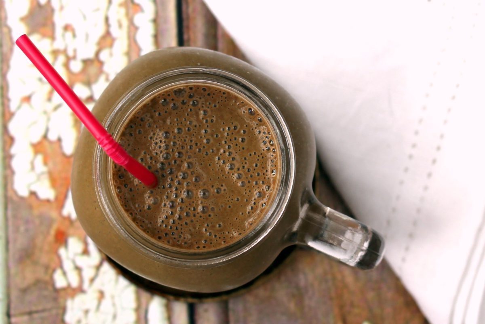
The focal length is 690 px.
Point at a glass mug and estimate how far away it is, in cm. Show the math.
Pixel: (267, 232)
Endpoints: (83, 130), (379, 258)
Apparent span = √((379 - 83)² + (258 - 130)²) = 322 px
Physical span ≈ 11.8 cm
Depth = focal length × physical span / apparent span = 690 × 11.8 / 322 = 25.3 cm
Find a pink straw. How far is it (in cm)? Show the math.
Pixel: (85, 115)
Endpoints: (17, 39), (150, 186)
Apparent span = √((150 - 17)² + (186 - 39)²) = 198 px
Physical span ≈ 6.5 cm
Depth = focal length × physical span / apparent span = 690 × 6.5 / 198 = 22.7 cm
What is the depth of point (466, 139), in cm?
29.2
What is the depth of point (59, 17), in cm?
31.6
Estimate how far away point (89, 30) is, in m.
0.316
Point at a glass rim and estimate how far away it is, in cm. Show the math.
Pixel: (124, 114)
Endpoints: (148, 255), (237, 75)
Apparent span = √((237 - 148)² + (255 - 75)²) = 201 px
Physical span ≈ 7.1 cm
Depth = focal length × physical span / apparent span = 690 × 7.1 / 201 = 24.4 cm
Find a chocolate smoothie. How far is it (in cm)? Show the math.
Pixel: (199, 167)
Endpoints: (186, 250), (211, 84)
Apparent span = √((211 - 186)² + (250 - 84)²) = 168 px
Physical span ≈ 6.0 cm
Depth = focal length × physical span / apparent span = 690 × 6.0 / 168 = 24.6 cm
